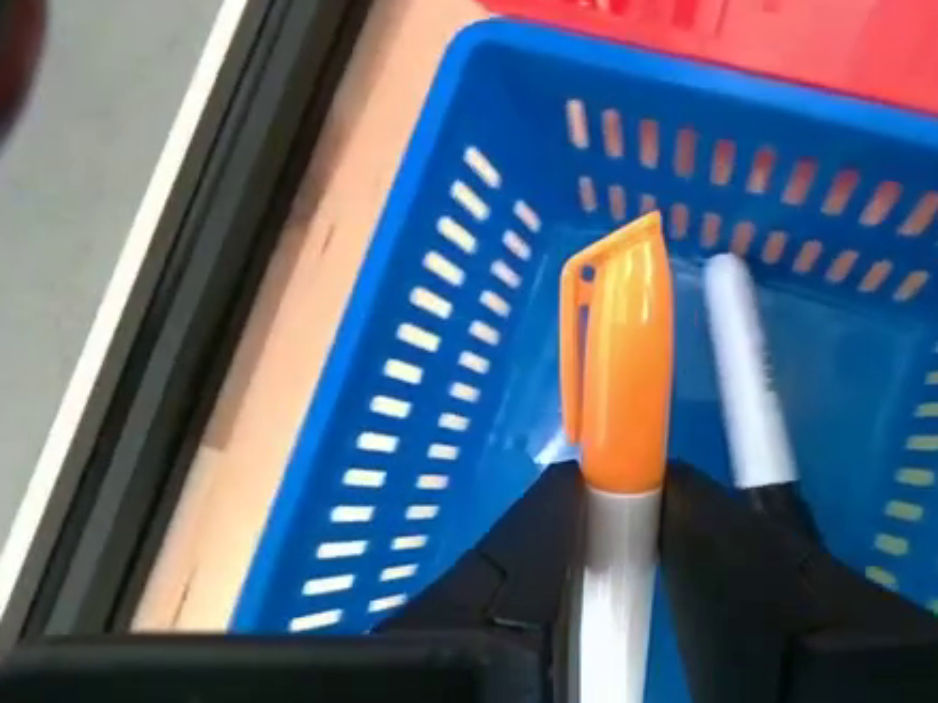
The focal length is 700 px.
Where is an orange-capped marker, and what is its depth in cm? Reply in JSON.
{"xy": [616, 274], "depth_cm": 9.5}
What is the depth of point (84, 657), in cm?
3.5
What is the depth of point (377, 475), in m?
0.132
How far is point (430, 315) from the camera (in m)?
0.133
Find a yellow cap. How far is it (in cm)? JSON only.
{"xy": [616, 368], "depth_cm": 9.5}
